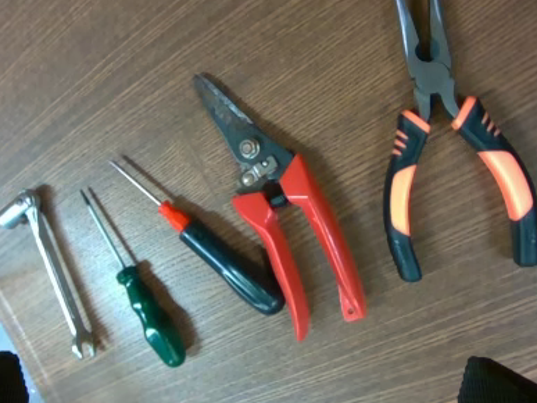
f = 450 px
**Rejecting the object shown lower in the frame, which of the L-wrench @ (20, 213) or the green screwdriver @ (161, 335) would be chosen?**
the L-wrench

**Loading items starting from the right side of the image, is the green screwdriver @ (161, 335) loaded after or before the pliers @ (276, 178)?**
after

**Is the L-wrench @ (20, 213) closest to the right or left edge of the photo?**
left

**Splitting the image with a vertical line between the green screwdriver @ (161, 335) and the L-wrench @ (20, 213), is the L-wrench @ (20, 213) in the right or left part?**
left

